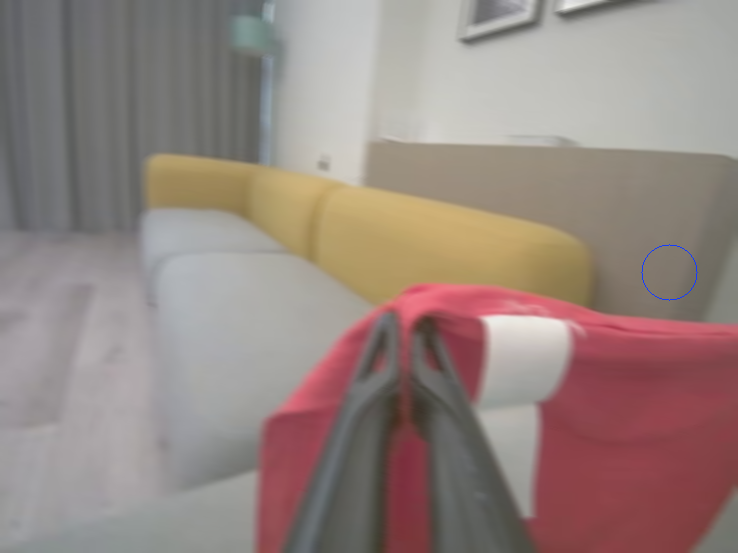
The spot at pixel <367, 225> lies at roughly 134.0 cm from the camera.
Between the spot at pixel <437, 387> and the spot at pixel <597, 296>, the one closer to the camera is the spot at pixel <437, 387>.
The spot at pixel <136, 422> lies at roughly 108.6 cm from the camera.
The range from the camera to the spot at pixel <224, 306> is 100.8 cm.
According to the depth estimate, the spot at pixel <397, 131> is 193.8 cm from the camera.
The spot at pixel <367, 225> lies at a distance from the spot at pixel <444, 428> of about 128.9 cm.
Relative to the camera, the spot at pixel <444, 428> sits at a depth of 6.9 cm.
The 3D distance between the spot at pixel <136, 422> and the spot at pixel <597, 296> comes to 131.4 cm.
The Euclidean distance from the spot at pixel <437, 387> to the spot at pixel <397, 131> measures 201.5 cm.
